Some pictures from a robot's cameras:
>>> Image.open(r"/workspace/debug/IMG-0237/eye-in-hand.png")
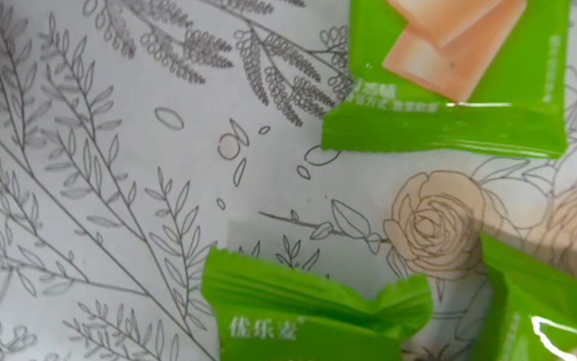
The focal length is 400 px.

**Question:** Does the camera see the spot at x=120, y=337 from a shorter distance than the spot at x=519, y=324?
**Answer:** No

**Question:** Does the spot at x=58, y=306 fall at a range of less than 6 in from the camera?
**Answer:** Yes

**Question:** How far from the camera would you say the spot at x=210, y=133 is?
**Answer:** That's 4.1 in.

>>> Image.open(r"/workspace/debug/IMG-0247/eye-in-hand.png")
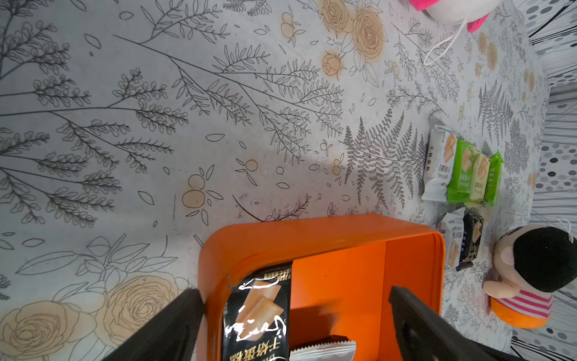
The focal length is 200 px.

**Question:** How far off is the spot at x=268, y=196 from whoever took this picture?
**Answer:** I'd estimate 6.0 in.

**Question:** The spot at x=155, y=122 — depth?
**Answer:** Maybe 4.5 in.

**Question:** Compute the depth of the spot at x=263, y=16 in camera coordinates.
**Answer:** It's roughly 5.5 in from the lens.

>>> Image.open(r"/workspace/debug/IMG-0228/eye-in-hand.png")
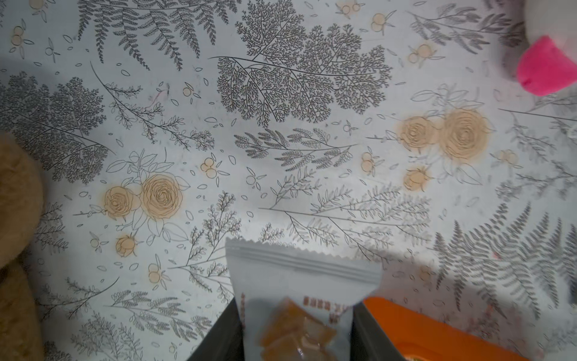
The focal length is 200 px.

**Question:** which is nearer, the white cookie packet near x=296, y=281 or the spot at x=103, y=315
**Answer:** The white cookie packet near x=296, y=281, I think.

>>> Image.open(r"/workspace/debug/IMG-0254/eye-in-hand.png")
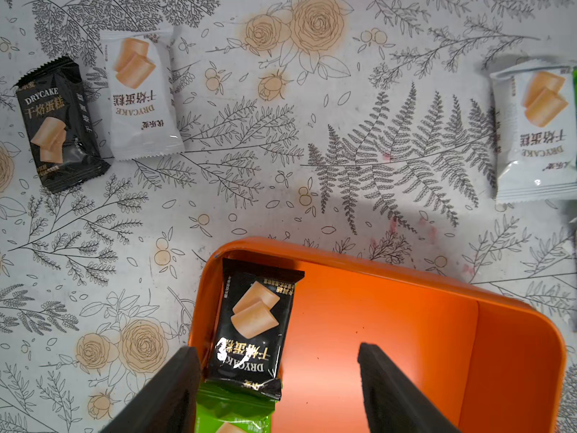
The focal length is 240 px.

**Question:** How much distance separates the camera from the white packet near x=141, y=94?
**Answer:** Estimated at 6.6 in.

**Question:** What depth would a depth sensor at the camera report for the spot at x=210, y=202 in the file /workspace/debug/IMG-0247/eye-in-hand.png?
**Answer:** The spot at x=210, y=202 in the file /workspace/debug/IMG-0247/eye-in-hand.png sits about 5.2 in away.

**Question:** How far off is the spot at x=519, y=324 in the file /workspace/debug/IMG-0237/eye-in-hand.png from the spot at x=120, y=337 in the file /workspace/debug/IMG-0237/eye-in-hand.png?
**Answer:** ~3.9 in

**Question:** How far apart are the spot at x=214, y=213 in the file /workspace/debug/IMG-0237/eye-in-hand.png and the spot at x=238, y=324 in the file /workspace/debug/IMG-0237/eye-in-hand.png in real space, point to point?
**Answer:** About 1.1 in.

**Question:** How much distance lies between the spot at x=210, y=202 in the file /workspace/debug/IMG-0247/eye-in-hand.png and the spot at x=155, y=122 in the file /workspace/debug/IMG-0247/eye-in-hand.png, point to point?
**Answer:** Around 2.1 in, point to point.

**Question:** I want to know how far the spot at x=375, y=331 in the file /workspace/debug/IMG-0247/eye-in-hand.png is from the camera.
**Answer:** It's roughly 8.5 in from the lens.

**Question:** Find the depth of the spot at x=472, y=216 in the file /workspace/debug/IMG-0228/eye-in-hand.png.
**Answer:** It's roughly 7.2 in from the lens.

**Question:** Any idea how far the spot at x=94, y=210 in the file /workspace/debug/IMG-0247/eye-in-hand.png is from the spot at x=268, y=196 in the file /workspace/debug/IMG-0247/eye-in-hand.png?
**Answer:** Around 3.8 in.

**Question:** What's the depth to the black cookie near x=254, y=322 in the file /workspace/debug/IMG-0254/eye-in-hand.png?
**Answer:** It's roughly 5.9 in from the lens.

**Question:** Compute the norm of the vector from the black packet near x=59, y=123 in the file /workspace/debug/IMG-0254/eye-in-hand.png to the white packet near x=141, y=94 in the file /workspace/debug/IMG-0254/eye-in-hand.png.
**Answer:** Just about 2.5 in.

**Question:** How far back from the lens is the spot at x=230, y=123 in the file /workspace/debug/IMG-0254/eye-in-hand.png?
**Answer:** About 7.2 in from the camera.

